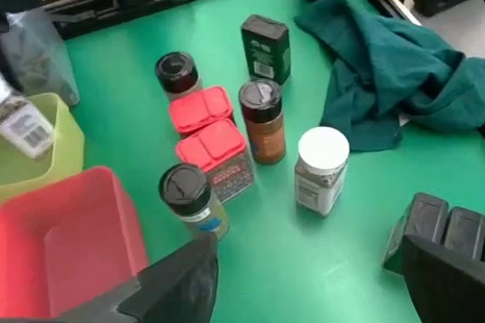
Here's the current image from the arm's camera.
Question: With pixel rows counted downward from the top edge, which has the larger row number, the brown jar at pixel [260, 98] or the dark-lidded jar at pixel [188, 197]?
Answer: The dark-lidded jar

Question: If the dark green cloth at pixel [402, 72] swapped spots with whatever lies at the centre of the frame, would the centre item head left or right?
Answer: Right

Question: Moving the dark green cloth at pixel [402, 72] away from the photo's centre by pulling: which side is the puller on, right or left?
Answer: Right

